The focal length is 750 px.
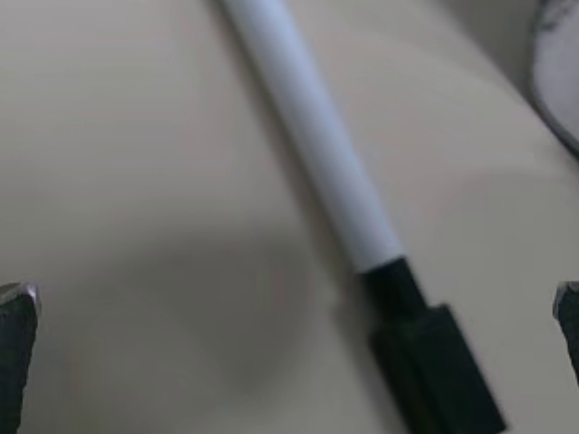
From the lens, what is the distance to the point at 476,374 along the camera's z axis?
13.4cm

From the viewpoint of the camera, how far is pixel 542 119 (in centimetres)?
17.2

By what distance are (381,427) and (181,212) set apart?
5.2 cm

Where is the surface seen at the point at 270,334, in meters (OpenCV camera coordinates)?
(-0.003, 0.021, 0.130)

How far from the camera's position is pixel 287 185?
0.457ft

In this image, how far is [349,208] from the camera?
0.139 metres

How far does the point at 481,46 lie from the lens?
16.9cm

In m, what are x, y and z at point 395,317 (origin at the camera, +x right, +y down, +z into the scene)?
(0.018, 0.018, 0.134)

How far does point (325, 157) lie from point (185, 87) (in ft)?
0.094

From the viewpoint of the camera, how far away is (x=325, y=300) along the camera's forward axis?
13.6 centimetres

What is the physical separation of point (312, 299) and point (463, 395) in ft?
0.102

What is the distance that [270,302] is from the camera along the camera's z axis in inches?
5.17

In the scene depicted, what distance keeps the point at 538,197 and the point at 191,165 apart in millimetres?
78

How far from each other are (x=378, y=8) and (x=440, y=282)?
59 mm

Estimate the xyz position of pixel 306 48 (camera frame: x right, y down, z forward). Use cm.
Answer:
(0.3, -3.3, 15.0)

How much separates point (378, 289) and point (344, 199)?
18 millimetres

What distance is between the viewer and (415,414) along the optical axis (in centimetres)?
13.1

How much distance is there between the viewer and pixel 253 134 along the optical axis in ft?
0.457
